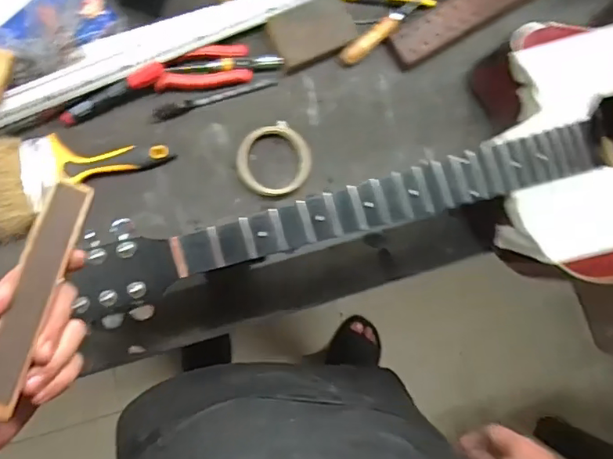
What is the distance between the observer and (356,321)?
1462 mm

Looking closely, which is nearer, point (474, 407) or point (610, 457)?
point (610, 457)

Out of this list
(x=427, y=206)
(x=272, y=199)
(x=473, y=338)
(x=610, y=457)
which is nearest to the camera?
(x=427, y=206)

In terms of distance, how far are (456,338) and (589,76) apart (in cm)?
93.9

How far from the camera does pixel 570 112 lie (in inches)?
25.16

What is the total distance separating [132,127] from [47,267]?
30.6cm

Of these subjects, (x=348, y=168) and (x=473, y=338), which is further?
(x=473, y=338)

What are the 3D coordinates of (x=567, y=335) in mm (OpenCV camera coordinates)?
(637, 261, 1529)

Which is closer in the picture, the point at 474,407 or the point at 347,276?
the point at 347,276

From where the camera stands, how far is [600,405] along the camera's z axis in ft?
5.156

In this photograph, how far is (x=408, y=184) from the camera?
1.940 feet

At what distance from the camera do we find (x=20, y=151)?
0.586 m

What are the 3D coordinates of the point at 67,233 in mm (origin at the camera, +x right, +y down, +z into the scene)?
(-181, 4, 383)

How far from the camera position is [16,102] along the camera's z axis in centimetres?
57.7

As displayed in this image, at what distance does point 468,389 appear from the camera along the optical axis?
58.67 inches

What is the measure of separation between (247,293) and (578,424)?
1216 mm

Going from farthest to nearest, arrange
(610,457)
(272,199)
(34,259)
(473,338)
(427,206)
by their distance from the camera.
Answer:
(473,338) > (610,457) > (272,199) > (427,206) > (34,259)

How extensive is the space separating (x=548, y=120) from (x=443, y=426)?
1.045 m

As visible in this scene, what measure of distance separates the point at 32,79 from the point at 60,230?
0.313 m

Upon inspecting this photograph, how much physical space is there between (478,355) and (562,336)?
0.714ft

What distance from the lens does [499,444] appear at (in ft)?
2.137

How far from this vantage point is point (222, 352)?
1410 mm

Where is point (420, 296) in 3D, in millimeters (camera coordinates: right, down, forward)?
(276, 167, 1459)
